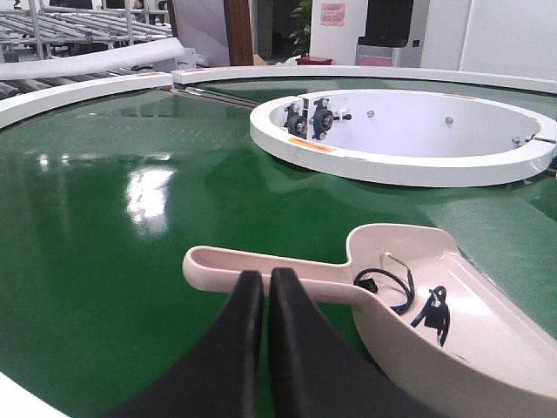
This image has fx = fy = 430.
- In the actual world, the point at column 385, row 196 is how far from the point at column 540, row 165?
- Measured point to point, the point at column 385, row 196 and the point at column 540, row 165 are 27.6 cm apart.
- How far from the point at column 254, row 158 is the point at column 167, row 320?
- distance from the point at column 167, row 320 to the point at column 254, row 158 is roughly 41.1 cm
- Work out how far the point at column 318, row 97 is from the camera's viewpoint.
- In this image, the depth of the point at column 318, row 97 is roughly 108.0 cm.
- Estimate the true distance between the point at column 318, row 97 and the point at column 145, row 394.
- Measured in 3D, the distance from the point at column 318, row 97 to the point at column 145, row 394 is 106.1 cm.
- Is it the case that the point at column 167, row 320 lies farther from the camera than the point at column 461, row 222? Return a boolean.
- False
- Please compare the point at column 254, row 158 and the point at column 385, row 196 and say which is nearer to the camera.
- Comparing how far the point at column 254, row 158 and the point at column 385, row 196 are from the camera, the nearer is the point at column 385, row 196.
